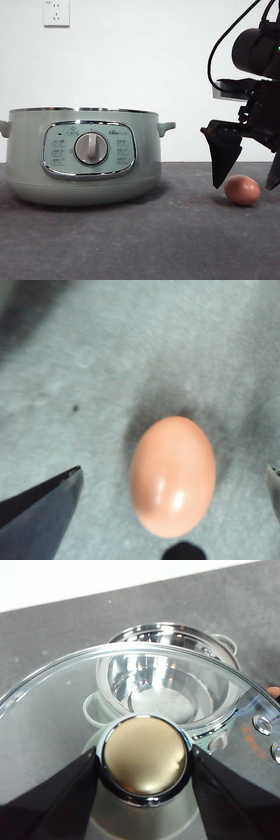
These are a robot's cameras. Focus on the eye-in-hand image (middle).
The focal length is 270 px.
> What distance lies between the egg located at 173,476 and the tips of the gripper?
0.015 m
